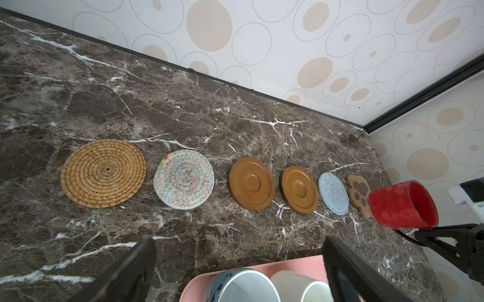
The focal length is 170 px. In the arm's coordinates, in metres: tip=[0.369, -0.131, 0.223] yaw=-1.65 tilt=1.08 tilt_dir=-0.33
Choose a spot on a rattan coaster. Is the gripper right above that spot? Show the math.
Rattan coaster: at (103, 173)
Going straight down, the gripper lands at: (180, 259)
Error right in the image ≈ -0.134 m
Error up in the image ≈ 0.107 m
Image right, in the arm's axes = (cos(yaw), sin(yaw)) = (cos(-1.65), sin(-1.65)) = (-0.079, -0.997)
Image up, in the arm's axes = (-sin(yaw), cos(yaw)) = (0.997, -0.079)
Move = error right × image right + error up × image up = -0.134 × (-0.079, -0.997) + 0.107 × (0.997, -0.079) = (0.117, 0.125) m
Target = tip + move = (0.369, -0.131) + (0.117, 0.125) = (0.486, -0.006) m
Length of the move = √(0.117² + 0.125²) = 0.171 m
Lined up (within 0.02 m)? 0.171 ≥ 0.02, so no
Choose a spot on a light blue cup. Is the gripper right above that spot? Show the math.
Light blue cup: at (258, 286)
Going straight down, the gripper lands at: (180, 259)
Error right in the image ≈ 0.083 m
Error up in the image ≈ -0.029 m
Image right, in the arm's axes = (cos(yaw), sin(yaw)) = (cos(-1.65), sin(-1.65)) = (-0.079, -0.997)
Image up, in the arm's axes = (-sin(yaw), cos(yaw)) = (0.997, -0.079)
Move = error right × image right + error up × image up = 0.083 × (-0.079, -0.997) + (-0.029) × (0.997, -0.079) = (-0.035, -0.080) m
Target = tip + move = (0.369, -0.131) + (-0.035, -0.080) = (0.334, -0.211) m
Length of the move = √((-0.035)² + (-0.080)²) = 0.087 m
Lined up (within 0.02 m)? 0.087 ≥ 0.02, so no
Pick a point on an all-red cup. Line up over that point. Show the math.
All-red cup: at (402, 205)
Going straight down, the gripper lands at: (180, 259)
Error right in the image ≈ 0.398 m
Error up in the image ≈ 0.084 m
Image right, in the arm's axes = (cos(yaw), sin(yaw)) = (cos(-1.65), sin(-1.65)) = (-0.079, -0.997)
Image up, in the arm's axes = (-sin(yaw), cos(yaw)) = (0.997, -0.079)
Move = error right × image right + error up × image up = 0.398 × (-0.079, -0.997) + 0.084 × (0.997, -0.079) = (0.052, -0.403) m
Target = tip + move = (0.369, -0.131) + (0.052, -0.403) = (0.421, -0.534) m
Length of the move = √(0.052² + (-0.403)²) = 0.406 m
Lined up already (within 0.02 m)? 0.406 ≥ 0.02, so no
